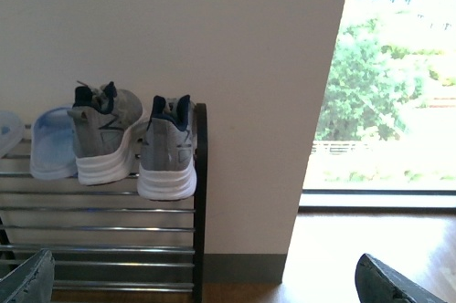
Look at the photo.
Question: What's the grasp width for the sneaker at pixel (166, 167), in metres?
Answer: 0.072 m

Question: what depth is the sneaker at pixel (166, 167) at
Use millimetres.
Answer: 485 mm

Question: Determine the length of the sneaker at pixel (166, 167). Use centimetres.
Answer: 14.6 cm

